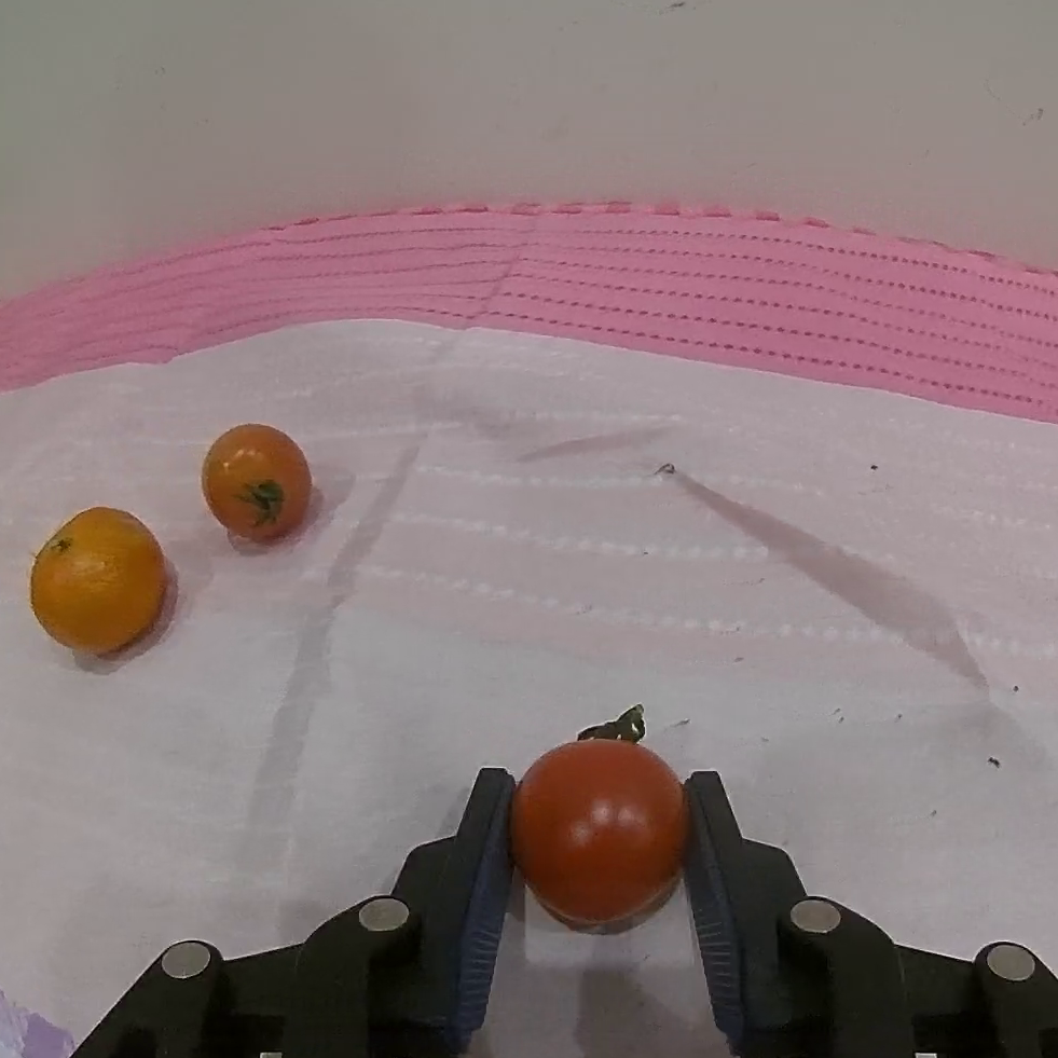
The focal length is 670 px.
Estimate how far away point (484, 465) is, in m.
0.174
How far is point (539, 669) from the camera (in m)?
0.139
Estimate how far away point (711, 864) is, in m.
0.091
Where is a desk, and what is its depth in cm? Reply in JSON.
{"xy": [809, 643], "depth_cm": 14.1}
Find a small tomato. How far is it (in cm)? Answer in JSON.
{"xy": [256, 481], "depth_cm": 15.0}
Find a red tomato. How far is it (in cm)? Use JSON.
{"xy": [599, 832], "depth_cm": 9.8}
